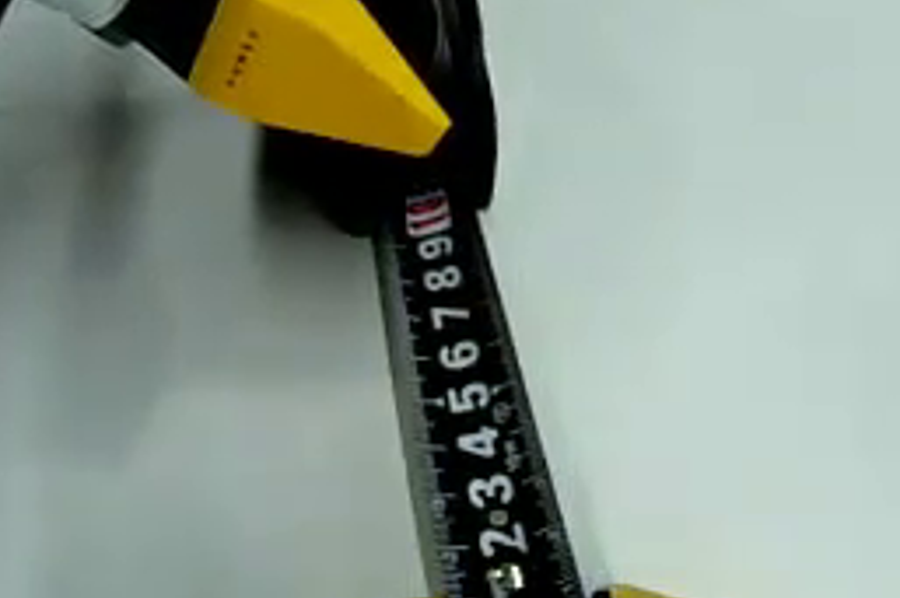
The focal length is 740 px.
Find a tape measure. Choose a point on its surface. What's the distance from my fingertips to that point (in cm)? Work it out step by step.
Where the fingertips would meet: at (550, 566), depth ≈ 12.5 cm
Tape measure: at (492, 526), depth ≈ 11.2 cm
Forward = object depth - fingertip depth = 11.2 - 12.5 = -1.3 cm
Right of the fingertips ≈ -1.0 cm
Down from the fingertips ≈ -1.4 cm
Straight-line distance = √(forward² + right² + down²) = √((-1.3)² + (-1.0)² + (-1.4)²) = 2.2 cm
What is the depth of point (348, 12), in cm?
14.4
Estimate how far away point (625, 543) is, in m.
0.139
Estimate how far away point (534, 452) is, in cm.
12.1
